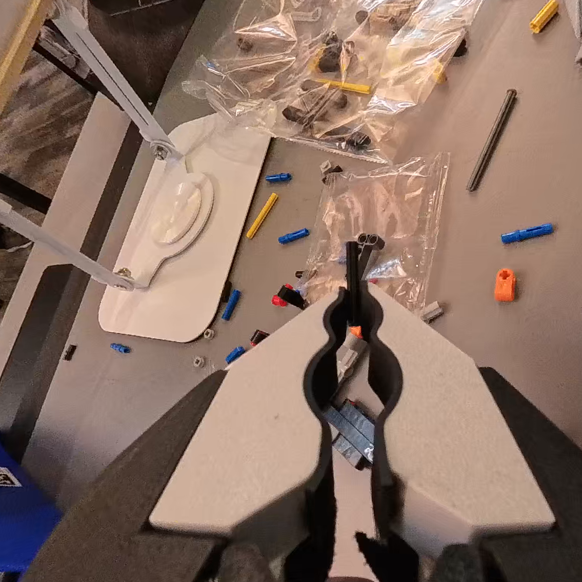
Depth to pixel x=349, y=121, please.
~0.315 meters.
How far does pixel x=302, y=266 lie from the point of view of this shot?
~0.290 meters.
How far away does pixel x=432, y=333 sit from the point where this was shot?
~0.101 meters.
